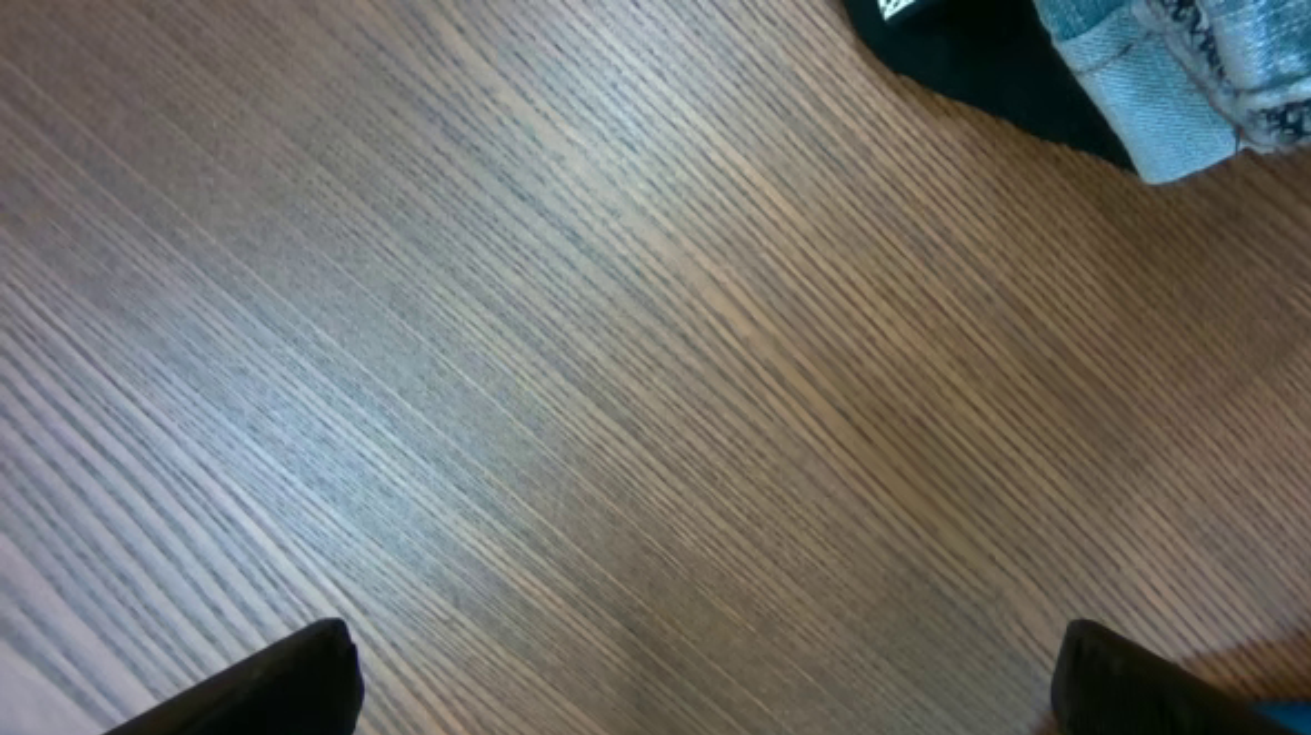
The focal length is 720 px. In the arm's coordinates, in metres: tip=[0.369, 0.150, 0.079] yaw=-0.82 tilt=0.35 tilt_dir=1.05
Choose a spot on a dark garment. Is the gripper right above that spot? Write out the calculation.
Dark garment: at (969, 47)
Spot straight below the gripper: (746, 491)
Gap right in the picture: about 0.047 m
Gap up in the picture: about 0.101 m
Picture right, in the arm's axes = (cos(yaw), sin(yaw)) = (cos(-0.82), sin(-0.82)) = (0.682, -0.731)
Picture up, in the arm's axes = (-sin(yaw), cos(yaw)) = (0.731, 0.682)
Move = gap right * picture right + gap up * picture up = 0.047 * (0.682, -0.731) + 0.101 * (0.731, 0.682) = (0.106, 0.035) m
New position = tip + move = (0.369, 0.150) + (0.106, 0.035) = (0.475, 0.185) m
Length of the move = sqrt(0.106^2 + 0.035^2) = 0.112 m
Lined up (within 0.02 m)? 0.112 >= 0.02, so no
